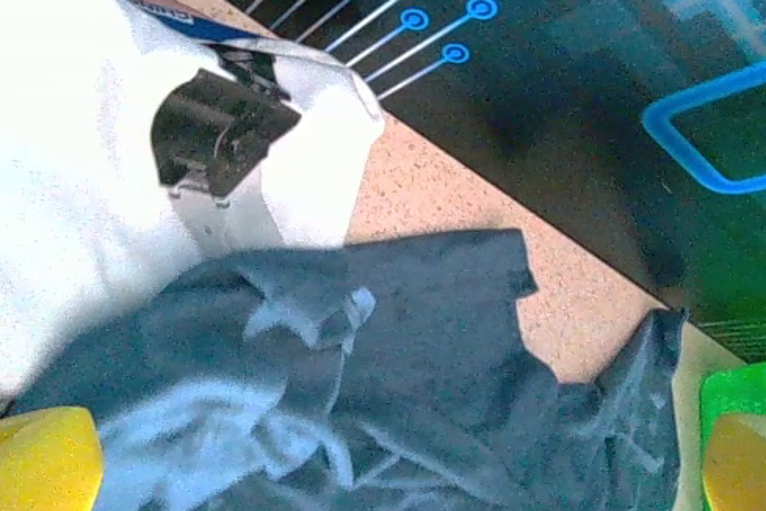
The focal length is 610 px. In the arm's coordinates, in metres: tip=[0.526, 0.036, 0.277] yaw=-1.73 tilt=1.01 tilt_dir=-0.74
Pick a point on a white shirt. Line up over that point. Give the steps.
White shirt: at (32, 188)
Spot straight below the gripper: (106, 425)
Gap right in the image ≈ -0.034 m
Gap up in the image ≈ 0.078 m
Image right, in the arm's axes = (cos(yaw), sin(yaw)) = (cos(-1.73), sin(-1.73)) = (-0.159, -0.987)
Image up, in the arm's axes = (-sin(yaw), cos(yaw)) = (0.987, -0.159)
Move = gap right · image right + gap up · image up = -0.034 · (-0.159, -0.987) + 0.078 · (0.987, -0.159) = (0.082, 0.021) m
Target = tip + move = (0.526, 0.036) + (0.082, 0.021) = (0.608, 0.057) m
Distance to move = √(0.082² + 0.021²) = 0.085 m
Lined up to begin with (within 0.02 m)? 0.085 ≥ 0.02, so no
